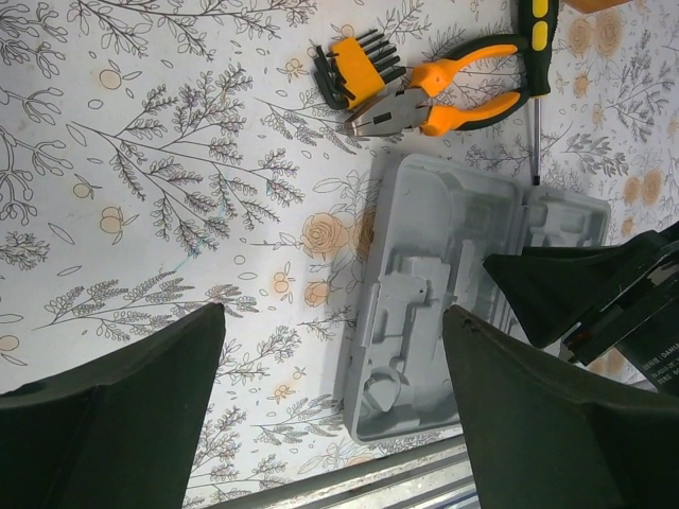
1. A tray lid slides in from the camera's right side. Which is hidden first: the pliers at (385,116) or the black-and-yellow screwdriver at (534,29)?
The black-and-yellow screwdriver
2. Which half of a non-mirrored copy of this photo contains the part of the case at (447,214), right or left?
Right
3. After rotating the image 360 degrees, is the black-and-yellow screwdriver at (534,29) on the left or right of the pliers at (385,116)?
Right
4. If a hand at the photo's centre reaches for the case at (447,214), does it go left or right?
Right
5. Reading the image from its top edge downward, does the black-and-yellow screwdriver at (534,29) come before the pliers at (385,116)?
Yes
